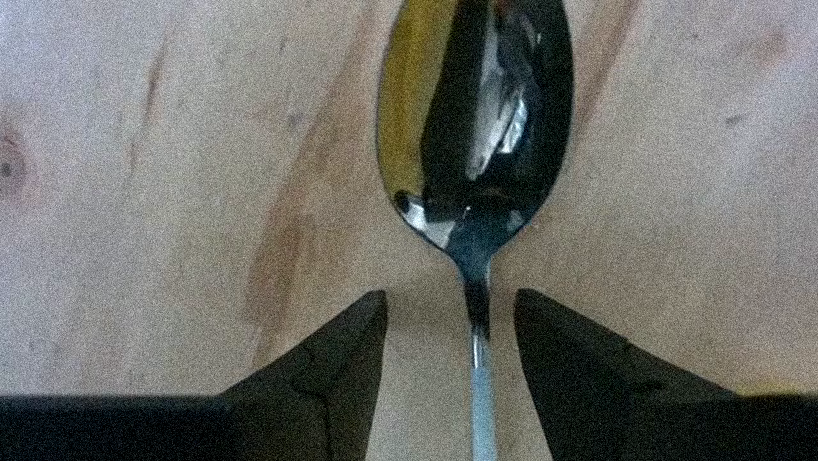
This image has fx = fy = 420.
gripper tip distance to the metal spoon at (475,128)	0.05 m
